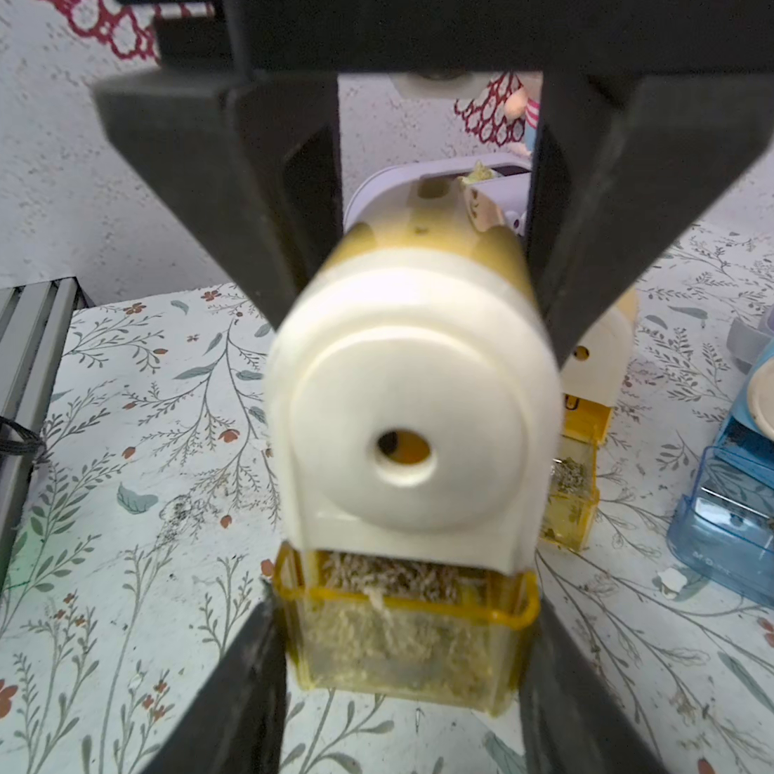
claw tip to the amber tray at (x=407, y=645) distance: 0.5 centimeters
